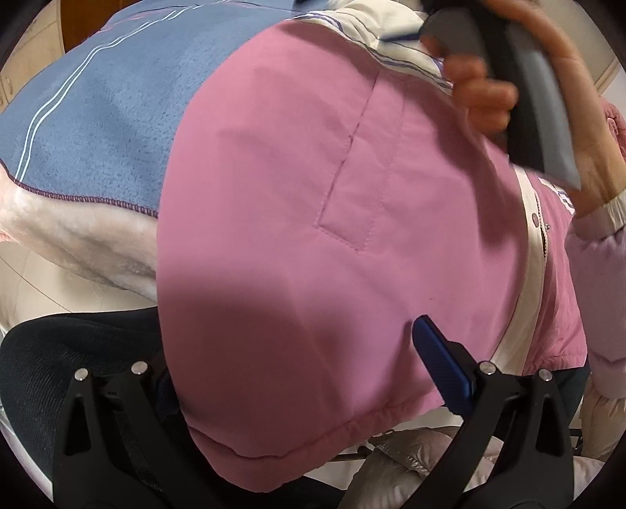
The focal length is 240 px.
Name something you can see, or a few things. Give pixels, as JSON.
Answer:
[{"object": "padded pale garment", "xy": [422, 466]}, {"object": "blue blanket", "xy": [101, 133]}, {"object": "fluffy cream underside", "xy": [78, 235]}]

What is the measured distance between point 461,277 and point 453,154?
0.082 m

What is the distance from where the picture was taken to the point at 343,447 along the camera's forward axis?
87 mm

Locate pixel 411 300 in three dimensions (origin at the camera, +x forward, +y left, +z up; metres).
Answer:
(0.114, -0.050, -0.024)

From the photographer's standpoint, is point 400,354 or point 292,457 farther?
point 400,354

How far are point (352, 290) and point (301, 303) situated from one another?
24 mm

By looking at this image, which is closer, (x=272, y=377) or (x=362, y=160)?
(x=272, y=377)

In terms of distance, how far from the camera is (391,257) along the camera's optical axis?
11.6cm

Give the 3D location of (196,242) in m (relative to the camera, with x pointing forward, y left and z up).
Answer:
(0.087, 0.045, 0.004)

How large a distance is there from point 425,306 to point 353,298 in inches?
1.66

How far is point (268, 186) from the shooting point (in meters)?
0.098

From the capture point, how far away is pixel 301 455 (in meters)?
0.082

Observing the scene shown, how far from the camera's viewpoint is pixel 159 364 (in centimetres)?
6.6

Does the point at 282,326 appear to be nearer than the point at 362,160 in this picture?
Yes

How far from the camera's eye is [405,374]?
10.4 cm

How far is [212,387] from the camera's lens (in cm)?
7.8

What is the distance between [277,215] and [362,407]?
99 mm

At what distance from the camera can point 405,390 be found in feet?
0.336
